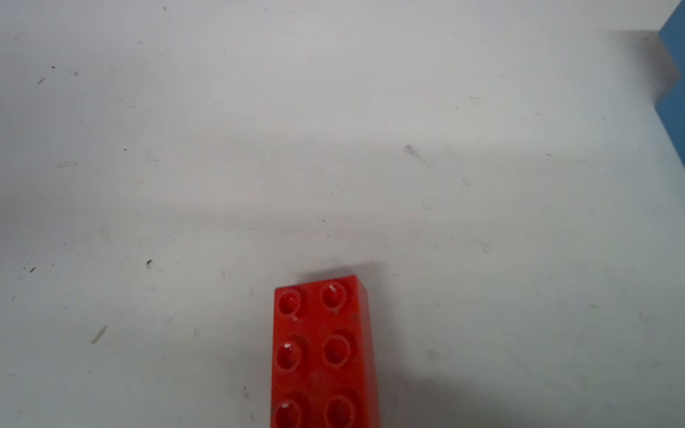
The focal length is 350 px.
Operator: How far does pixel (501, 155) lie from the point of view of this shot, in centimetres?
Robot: About 14.8 centimetres.
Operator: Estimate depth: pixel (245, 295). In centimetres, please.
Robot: Looks like 12.9 centimetres.
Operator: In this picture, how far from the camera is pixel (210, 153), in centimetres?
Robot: It's about 15.6 centimetres away.
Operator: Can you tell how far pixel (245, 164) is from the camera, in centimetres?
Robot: 15.2 centimetres from the camera.
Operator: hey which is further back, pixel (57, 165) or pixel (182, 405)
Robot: Pixel (57, 165) is deeper.
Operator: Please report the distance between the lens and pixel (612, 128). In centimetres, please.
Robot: 15.1 centimetres.
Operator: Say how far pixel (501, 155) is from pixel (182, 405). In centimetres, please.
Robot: Looks like 15.1 centimetres.
